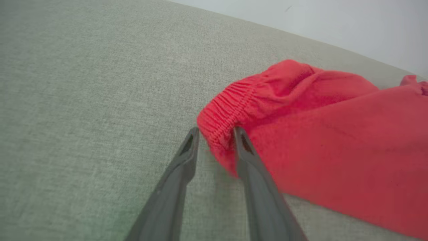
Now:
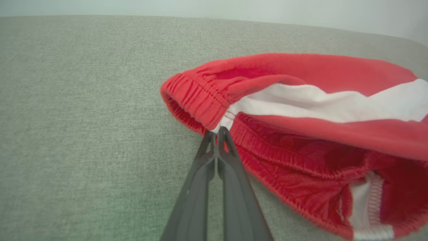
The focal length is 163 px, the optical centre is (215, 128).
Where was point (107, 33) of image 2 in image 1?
[157, 8]
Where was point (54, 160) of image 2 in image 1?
[104, 80]
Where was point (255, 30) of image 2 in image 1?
[280, 33]
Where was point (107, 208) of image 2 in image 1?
[140, 120]
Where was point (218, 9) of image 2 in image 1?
[250, 16]
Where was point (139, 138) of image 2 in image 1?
[172, 82]
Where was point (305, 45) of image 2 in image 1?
[322, 53]
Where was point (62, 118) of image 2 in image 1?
[115, 55]
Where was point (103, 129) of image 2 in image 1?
[145, 69]
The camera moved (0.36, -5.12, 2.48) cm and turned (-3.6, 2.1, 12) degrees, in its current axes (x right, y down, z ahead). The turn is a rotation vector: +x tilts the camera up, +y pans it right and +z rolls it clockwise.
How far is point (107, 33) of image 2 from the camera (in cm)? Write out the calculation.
Match in image 1: (157, 8)
Lens distortion: small
Without the rotation = (157, 8) rotated by (3.6, -2.1, -12) degrees = (121, 6)
Disparity in y = 6 - 33 = -27 px
Pixels from centre = 6 - 128 = -122 px
Depth = (focal length * move down - pixels from centre * move ahead) / disparity = (163 * (-5.12) - (-122) * 2.48) / (-27) = (-834.56 - (-302.56)) / (-27) = -532 / (-27) = 19.7 cm
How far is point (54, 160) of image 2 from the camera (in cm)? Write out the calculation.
Match in image 1: (104, 80)
Lens distortion: too large to triangulate
Depth: about 10.8 cm
